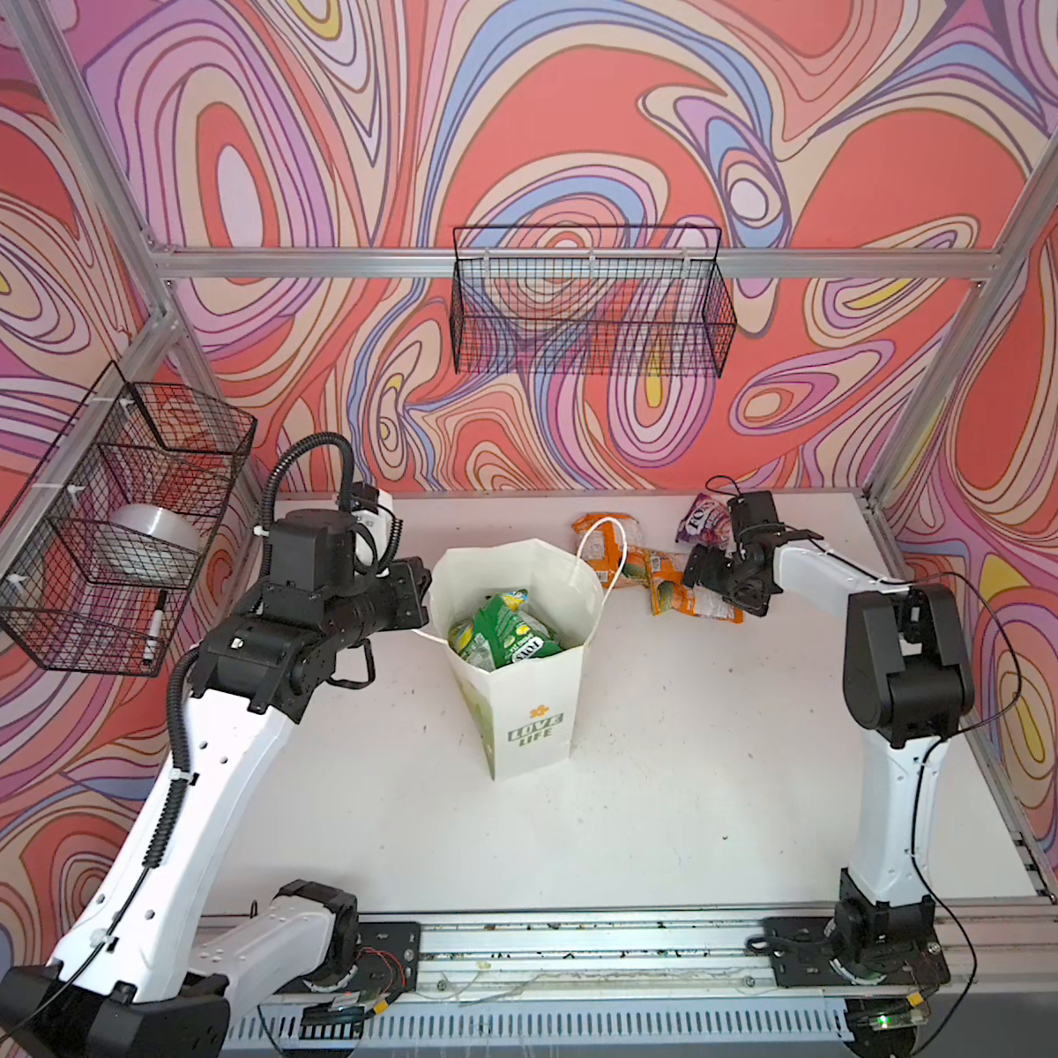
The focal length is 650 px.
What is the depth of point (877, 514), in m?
1.281
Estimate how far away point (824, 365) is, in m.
1.066
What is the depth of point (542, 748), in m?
0.816
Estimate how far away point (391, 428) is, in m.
1.169
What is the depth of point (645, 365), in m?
1.093
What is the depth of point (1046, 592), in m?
0.855
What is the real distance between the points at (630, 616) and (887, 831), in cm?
49.6
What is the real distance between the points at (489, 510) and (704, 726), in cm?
57.7
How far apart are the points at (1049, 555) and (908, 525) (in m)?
0.351
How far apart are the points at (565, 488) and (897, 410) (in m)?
0.611
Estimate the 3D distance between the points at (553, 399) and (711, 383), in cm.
27.3
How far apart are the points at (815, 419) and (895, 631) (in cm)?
68.0
